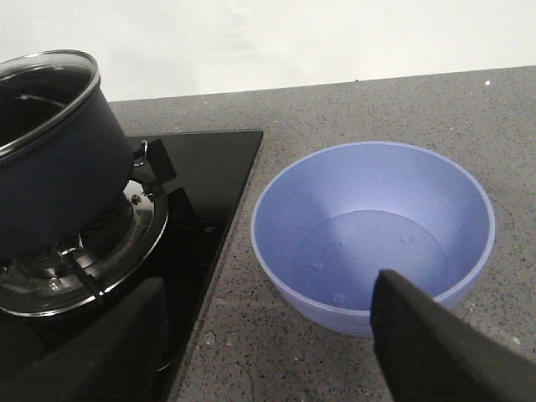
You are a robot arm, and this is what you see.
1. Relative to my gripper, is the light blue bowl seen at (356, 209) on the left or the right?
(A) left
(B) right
(B)
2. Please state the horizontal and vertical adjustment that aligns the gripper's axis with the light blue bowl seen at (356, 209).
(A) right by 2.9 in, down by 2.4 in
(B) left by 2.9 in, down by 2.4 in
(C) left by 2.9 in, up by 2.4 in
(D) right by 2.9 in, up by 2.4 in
(A)
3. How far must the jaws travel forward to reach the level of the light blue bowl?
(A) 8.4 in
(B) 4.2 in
(A)
